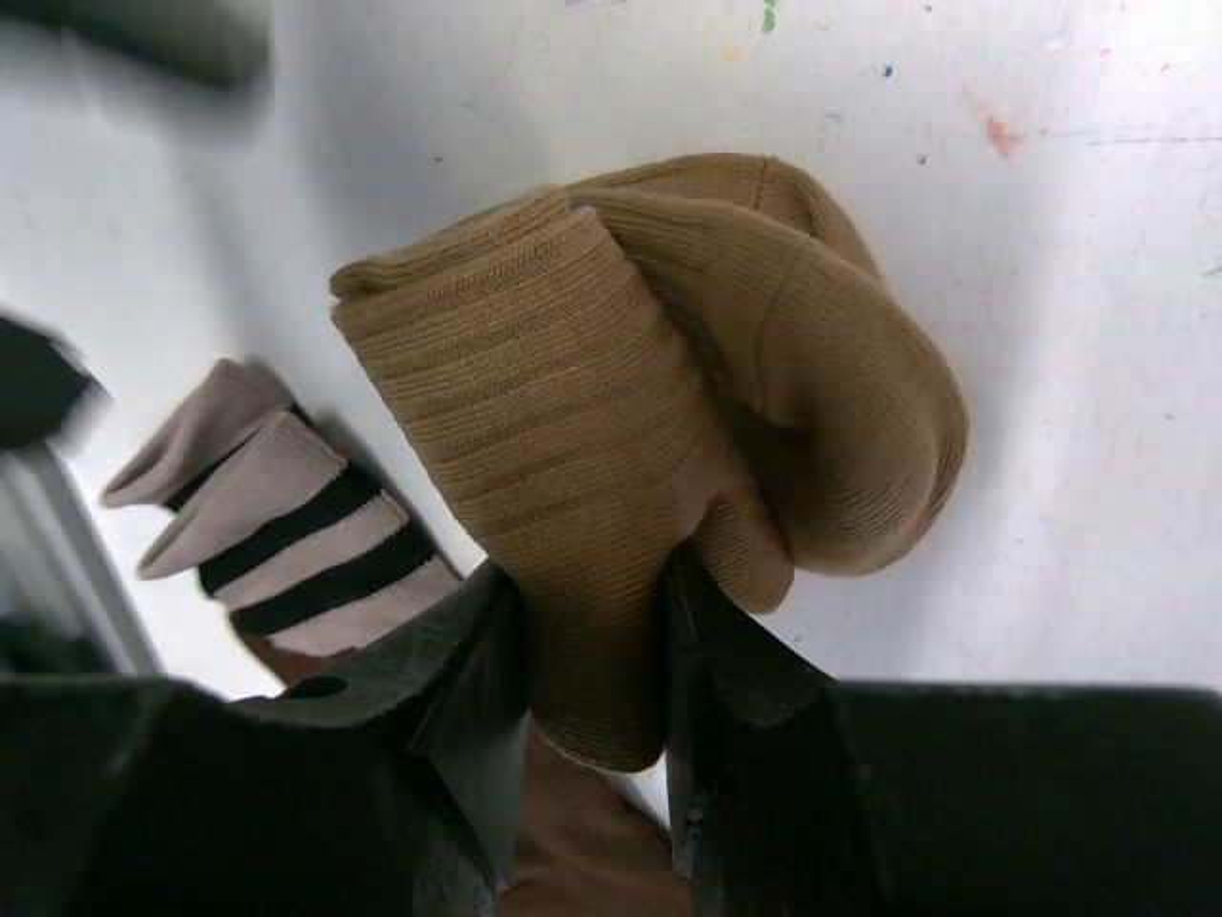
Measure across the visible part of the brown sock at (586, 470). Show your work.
Physical span ≈ 4.2 cm
Edges: (469, 530), (714, 405)
Span in pixels = √((714 - 469)² + (530 - 405)²) = 275 px
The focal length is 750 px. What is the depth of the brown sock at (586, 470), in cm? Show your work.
Distance from the camera = focal length × physical span / span in pixels = 750 × 4.2 / 275 = 11.5 cm
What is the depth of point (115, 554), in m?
0.239
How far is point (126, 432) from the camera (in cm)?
20.8
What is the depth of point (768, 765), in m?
0.046
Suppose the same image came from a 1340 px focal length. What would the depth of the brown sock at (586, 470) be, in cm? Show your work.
Distance from the camera = focal length × physical span / span in pixels = 1340 × 4.2 / 275 = 20.5 cm
